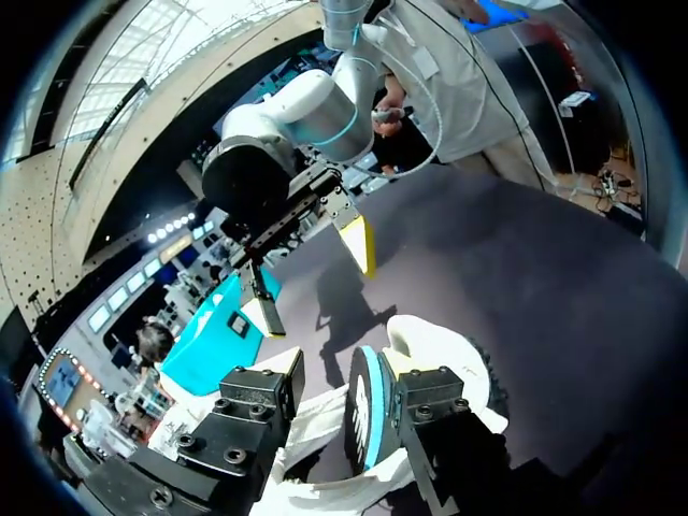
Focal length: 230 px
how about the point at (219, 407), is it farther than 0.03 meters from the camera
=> Yes
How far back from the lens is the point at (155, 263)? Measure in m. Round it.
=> 4.67 meters
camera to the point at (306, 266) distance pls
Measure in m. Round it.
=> 0.71 meters
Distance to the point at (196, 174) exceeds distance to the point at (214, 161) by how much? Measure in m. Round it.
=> 4.92 meters
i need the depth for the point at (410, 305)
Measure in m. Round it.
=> 0.29 meters
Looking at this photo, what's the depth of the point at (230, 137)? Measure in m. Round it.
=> 0.16 meters
